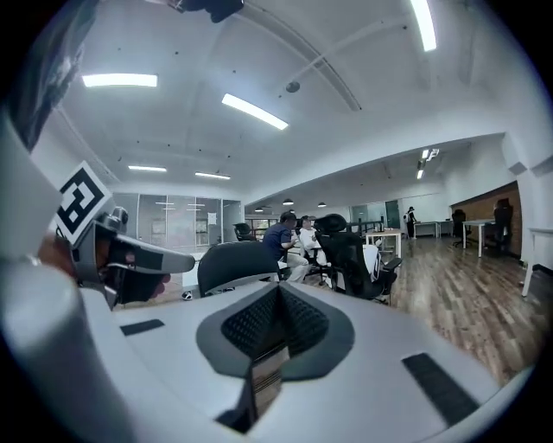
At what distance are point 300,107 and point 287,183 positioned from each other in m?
2.220

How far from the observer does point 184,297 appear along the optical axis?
1.449 meters

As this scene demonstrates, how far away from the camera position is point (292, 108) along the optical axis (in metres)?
2.528

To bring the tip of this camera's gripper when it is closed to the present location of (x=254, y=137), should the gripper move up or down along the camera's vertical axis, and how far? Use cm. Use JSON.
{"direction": "up", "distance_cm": 263.0}

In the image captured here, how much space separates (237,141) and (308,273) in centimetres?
439.8

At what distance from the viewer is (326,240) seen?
3.455 feet

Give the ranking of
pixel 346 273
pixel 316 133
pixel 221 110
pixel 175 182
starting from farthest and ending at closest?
pixel 175 182 → pixel 316 133 → pixel 221 110 → pixel 346 273

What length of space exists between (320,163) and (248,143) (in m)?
2.534

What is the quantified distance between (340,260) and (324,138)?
3.161m

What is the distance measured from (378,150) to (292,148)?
2.525m

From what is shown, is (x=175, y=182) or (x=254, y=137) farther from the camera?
(x=175, y=182)

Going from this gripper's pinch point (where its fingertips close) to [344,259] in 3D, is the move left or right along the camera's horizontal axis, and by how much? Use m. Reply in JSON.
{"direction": "right", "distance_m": 0.559}

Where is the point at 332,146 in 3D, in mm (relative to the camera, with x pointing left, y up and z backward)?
(-1339, 1771, -2801)

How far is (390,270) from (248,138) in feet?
14.917

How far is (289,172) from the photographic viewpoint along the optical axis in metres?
4.021

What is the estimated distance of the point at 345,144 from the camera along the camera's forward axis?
2.538 meters

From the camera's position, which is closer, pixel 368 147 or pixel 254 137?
pixel 368 147

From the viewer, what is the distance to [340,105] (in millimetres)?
2212

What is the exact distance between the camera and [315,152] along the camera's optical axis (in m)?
3.200

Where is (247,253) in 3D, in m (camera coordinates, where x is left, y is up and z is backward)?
(0.165, -0.187, -0.698)

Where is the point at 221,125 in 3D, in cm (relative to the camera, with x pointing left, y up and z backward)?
(158.4, 268.2, -306.8)

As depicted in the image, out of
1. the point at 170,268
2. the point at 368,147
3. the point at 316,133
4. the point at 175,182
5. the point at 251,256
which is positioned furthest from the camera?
the point at 175,182

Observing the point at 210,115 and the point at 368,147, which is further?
the point at 210,115

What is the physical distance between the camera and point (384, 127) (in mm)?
1803

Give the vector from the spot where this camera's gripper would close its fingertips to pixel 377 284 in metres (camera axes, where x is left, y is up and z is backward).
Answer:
(-0.896, -0.526, -0.815)

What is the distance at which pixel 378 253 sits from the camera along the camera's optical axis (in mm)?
1034

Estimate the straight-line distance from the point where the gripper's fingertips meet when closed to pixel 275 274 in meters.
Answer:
0.730
